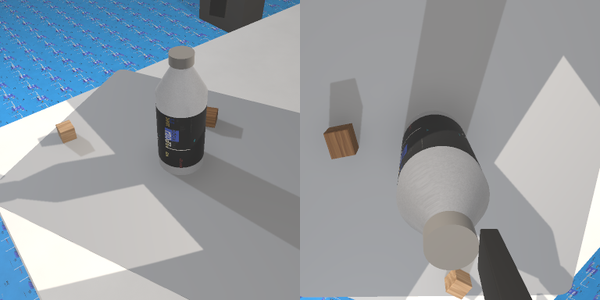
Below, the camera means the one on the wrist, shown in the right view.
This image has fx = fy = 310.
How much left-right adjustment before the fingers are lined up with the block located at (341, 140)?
Roughly 6.6 centimetres left for the block located at (341, 140).
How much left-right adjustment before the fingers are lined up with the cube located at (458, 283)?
Roughly 5.5 centimetres right for the cube located at (458, 283).
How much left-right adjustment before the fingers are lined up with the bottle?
Roughly 2.6 centimetres right for the bottle.
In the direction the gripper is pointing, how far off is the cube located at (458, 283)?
Roughly 20.8 centimetres ahead of the tips.
